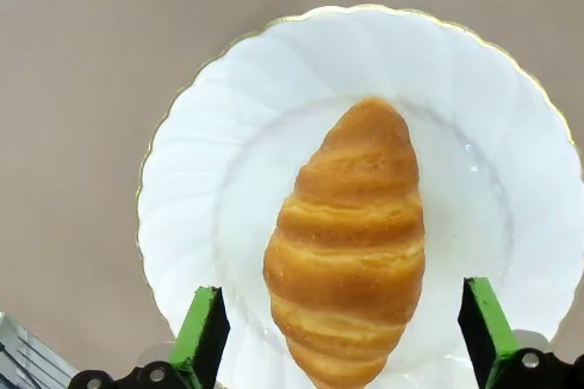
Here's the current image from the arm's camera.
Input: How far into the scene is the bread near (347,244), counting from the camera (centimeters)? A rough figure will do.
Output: 16 centimeters
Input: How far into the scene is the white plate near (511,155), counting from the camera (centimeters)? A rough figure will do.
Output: 18 centimeters
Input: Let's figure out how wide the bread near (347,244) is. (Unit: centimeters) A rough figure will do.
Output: 7 centimeters
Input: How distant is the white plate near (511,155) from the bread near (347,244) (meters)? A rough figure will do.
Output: 0.08 meters
